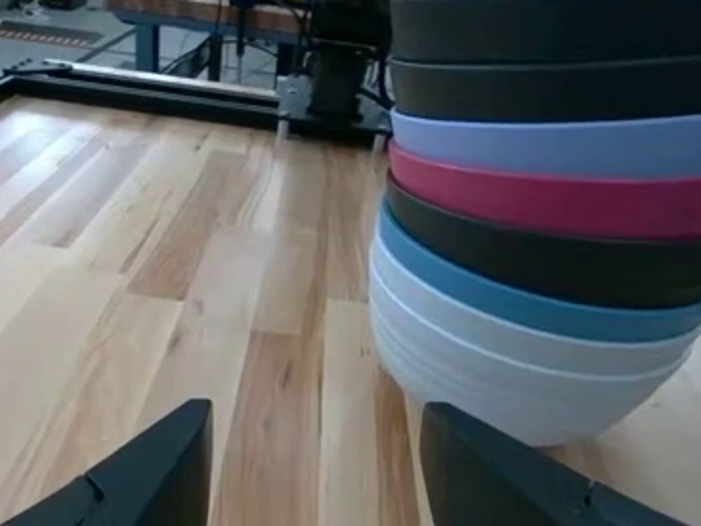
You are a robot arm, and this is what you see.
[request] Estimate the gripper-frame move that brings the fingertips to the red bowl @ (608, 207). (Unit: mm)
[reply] Go 100 mm right, 23 mm up and 106 mm forward.
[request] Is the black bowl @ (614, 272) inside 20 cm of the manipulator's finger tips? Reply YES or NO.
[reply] YES.
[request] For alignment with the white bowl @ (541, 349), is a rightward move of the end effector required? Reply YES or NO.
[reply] YES.
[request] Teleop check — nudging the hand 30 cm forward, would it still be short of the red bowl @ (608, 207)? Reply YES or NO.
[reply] NO.
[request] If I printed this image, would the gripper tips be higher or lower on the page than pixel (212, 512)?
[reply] In the image, the gripper tips appear higher than pixel (212, 512).
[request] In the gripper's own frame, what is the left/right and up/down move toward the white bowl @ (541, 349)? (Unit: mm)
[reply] Move 86 mm right and 28 mm down.
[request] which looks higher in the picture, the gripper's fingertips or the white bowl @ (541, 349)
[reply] In the picture, the white bowl @ (541, 349) appears higher than the gripper's fingertips.
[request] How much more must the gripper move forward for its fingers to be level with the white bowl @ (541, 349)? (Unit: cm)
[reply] That'd be 10.9 cm.
